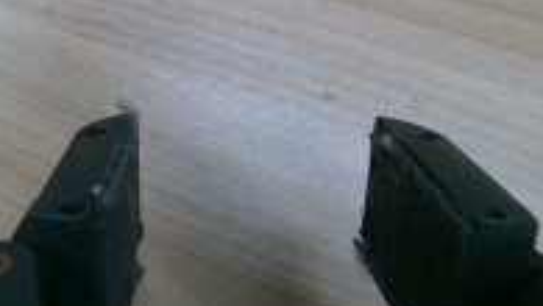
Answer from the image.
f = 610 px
**Question:** distance from camera to the point at [176, 15]? Give it in mm. Leave out the unit.
**Answer:** 139

**Question:** Let me know the depth of the point at [129, 118]. Give it in mm. Leave out the unit.
**Answer:** 102

**Question:** Guess how far the point at [140, 43] is from the lens. Give it in mm. Leave out the unit.
**Answer:** 135

**Question:** What distance separates the point at [140, 43] from the point at [466, 68]? Give it in mm. Leave out the unit.
**Answer:** 76

**Question:** The point at [229, 248] from the point at [129, 118], distance? Give it in mm. Leave out the unit.
**Answer:** 38

**Question:** How far is the point at [466, 68] from where the picture was taken? Give it in mm. Leave out the unit.
**Answer:** 148

**Question:** How much distance separates the camera from the point at [229, 248]? Give it in mm. Leave out the unit.
**Answer:** 125

**Question:** i need the depth for the point at [296, 57]
Give it in mm. Leave out the unit.
**Answer:** 141

